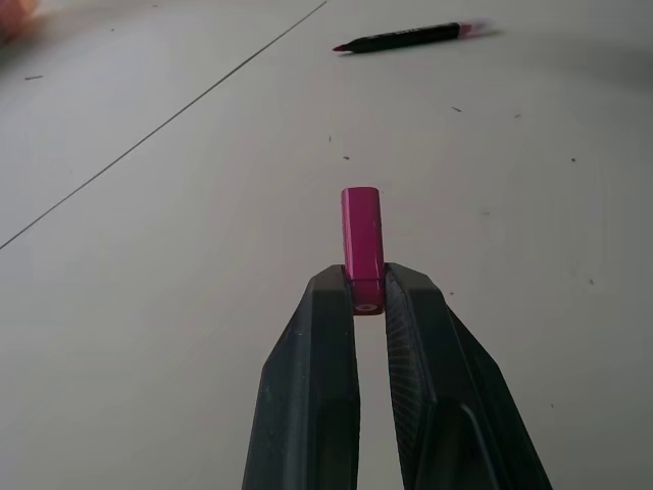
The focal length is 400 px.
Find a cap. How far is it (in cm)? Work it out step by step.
Position in the image: (362, 245)
Edge pixels: (359, 186), (367, 315)
Span in pixels = √((367 − 359)² + (315 − 186)²) = 129 px
Real span ≈ 3.2 cm
Distance from the camera = focal length × real span / span in pixels = 400 × 3.2 / 129 = 9.9 cm
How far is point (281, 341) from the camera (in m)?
0.073
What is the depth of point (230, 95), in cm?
24.4
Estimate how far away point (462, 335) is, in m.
0.071
